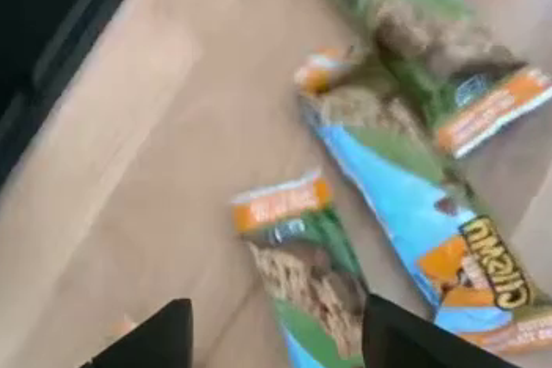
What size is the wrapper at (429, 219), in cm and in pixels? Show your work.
Actual size: about 13.7 cm
Opposite edges: (315, 57), (521, 350)
Apparent size = sqrt((521 - 315)^2 + (350 - 57)^2) = 358 px
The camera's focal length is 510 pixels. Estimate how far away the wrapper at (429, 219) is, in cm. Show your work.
Depth = focal length * actual size / apparent size = 510 * 13.7 / 358 = 19.5 cm
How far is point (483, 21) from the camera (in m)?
0.206
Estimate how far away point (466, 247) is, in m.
0.182
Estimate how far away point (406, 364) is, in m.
0.084
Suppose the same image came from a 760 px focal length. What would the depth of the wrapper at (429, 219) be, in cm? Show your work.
Depth = focal length * actual size / apparent size = 760 * 13.7 / 358 = 29.1 cm
